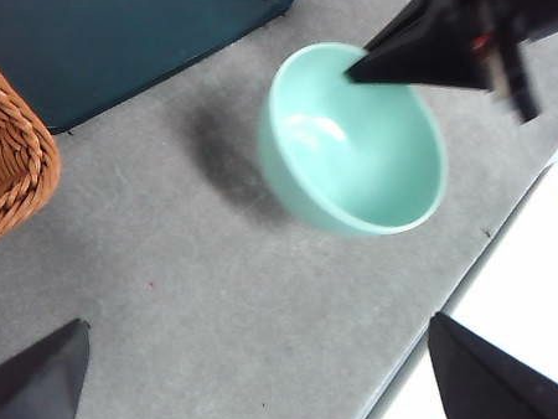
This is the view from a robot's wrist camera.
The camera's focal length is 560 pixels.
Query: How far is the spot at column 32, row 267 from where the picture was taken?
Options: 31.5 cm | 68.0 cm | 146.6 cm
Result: 31.5 cm
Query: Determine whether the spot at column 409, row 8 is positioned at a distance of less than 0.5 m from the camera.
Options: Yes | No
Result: Yes
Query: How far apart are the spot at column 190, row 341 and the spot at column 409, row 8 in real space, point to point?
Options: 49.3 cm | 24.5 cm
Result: 24.5 cm
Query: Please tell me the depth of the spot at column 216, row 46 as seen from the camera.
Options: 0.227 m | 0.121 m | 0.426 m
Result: 0.426 m
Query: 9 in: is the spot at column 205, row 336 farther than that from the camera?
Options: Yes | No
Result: Yes
